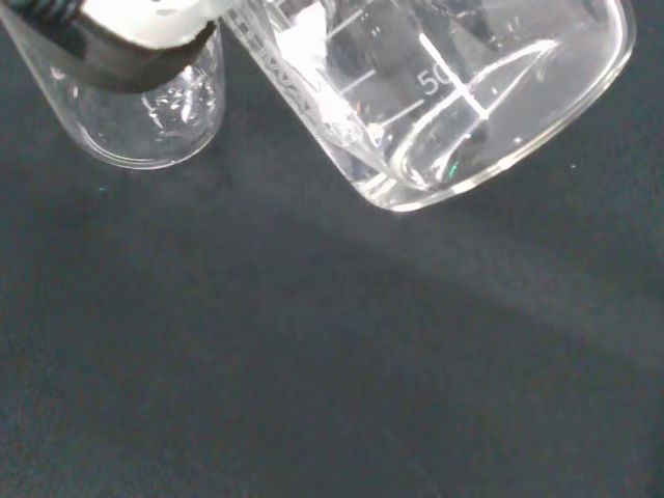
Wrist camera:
depth of the point at x=350, y=223: 25.0 centimeters
depth of the point at x=532, y=331: 24.5 centimeters
depth of the point at x=114, y=393: 21.9 centimeters
depth of the point at x=9, y=436: 21.1 centimeters
depth of the point at x=159, y=437: 21.6 centimeters
depth of the point at x=165, y=400: 22.0 centimeters
